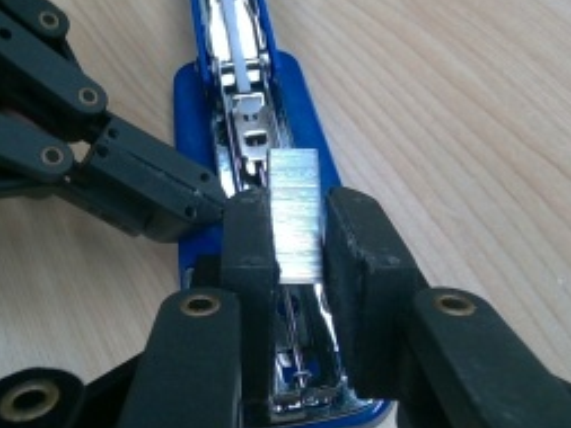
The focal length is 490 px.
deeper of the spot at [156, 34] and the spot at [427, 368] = The spot at [156, 34].
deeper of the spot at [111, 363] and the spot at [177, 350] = The spot at [111, 363].
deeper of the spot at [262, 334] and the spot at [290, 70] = The spot at [290, 70].
